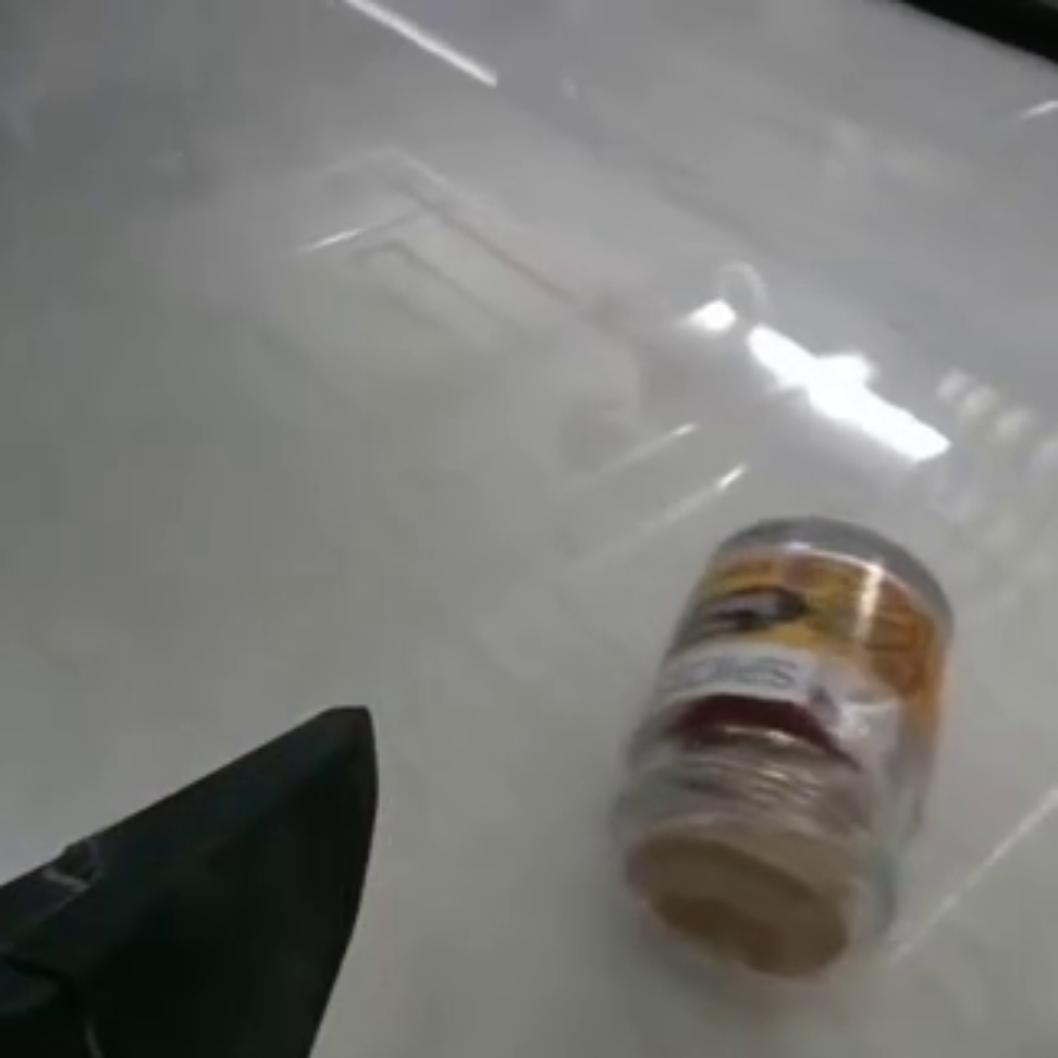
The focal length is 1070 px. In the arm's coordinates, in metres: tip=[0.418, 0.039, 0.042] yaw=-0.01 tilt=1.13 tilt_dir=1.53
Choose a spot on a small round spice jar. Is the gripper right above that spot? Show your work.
Small round spice jar: at (788, 736)
Where the gripper would land: (723, 879)
Gap right in the image ≈ 0.007 m
Gap up in the image ≈ 0.013 m
Image right, in the arm's axes = (cos(yaw), sin(yaw)) = (cos(-0.01), sin(-0.01)) = (1.000, -0.010)
Image up, in the arm's axes = (-sin(yaw), cos(yaw)) = (0.010, 1.000)
Move = gap right × image right + gap up × image up = 0.007 × (1.000, -0.010) + 0.013 × (0.010, 1.000) = (0.007, 0.013) m
New position = tip + move = (0.418, 0.039) + (0.007, 0.013) = (0.425, 0.052) m
Distance to move = √(0.007² + 0.013²) = 0.015 m
Lined up (within 0.02 m)? 0.015 < 0.02, so yes
